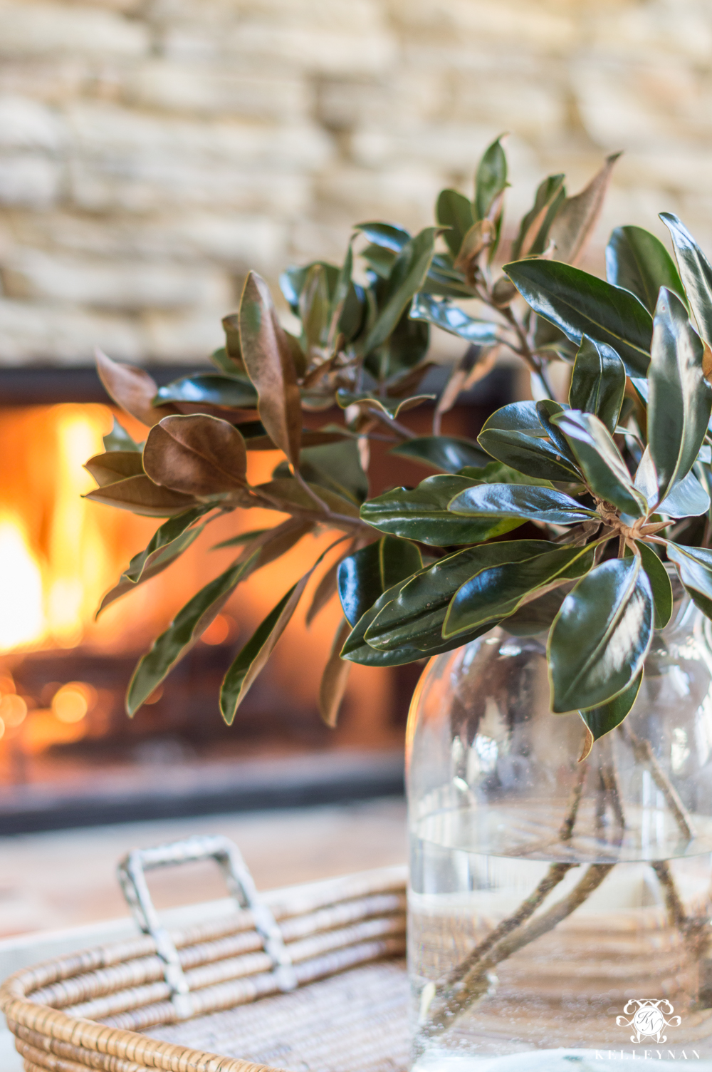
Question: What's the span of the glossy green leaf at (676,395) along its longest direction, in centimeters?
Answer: about 11.4 cm

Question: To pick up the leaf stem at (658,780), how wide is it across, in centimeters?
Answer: about 0.9 cm

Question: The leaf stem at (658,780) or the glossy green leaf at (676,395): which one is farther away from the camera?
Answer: the leaf stem

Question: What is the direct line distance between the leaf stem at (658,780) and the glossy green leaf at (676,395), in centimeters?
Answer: about 29.2 cm

